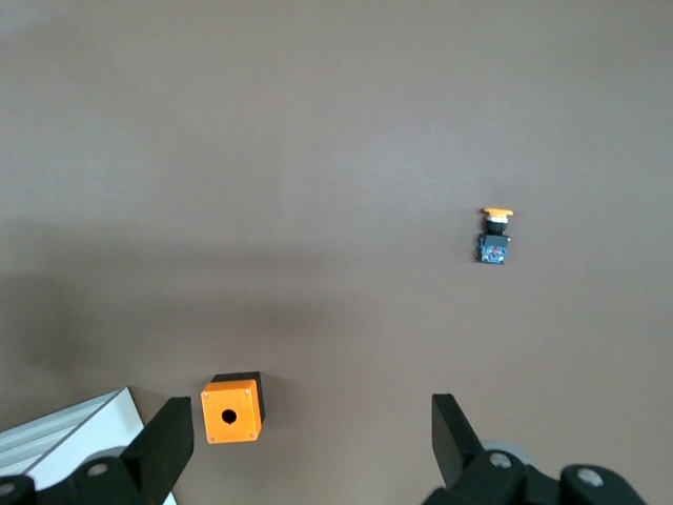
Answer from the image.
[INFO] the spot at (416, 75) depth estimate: 57 cm.
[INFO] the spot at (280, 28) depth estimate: 57 cm.
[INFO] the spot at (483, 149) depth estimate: 58 cm.
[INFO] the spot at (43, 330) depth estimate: 63 cm.
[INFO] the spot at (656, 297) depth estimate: 60 cm.
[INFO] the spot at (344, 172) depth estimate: 59 cm.
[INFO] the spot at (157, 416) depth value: 13 cm.
